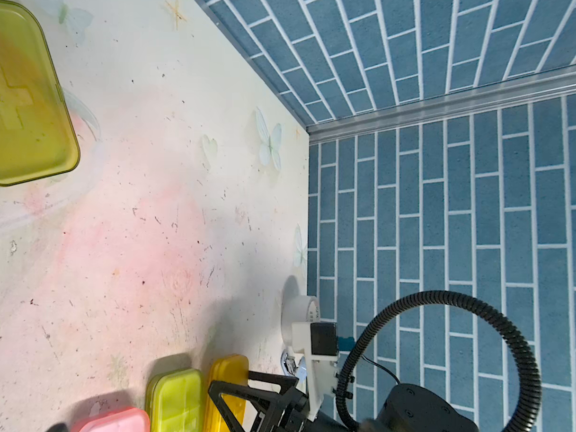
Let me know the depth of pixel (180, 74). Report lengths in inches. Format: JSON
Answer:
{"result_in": 13.4}
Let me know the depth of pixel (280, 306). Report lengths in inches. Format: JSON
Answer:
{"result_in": 22.8}
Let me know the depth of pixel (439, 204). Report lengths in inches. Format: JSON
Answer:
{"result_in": 28.7}
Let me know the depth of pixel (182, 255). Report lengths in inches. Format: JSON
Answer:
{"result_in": 13.0}
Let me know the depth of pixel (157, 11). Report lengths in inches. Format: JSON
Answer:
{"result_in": 12.3}
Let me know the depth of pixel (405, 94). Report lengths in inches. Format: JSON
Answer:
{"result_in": 28.0}
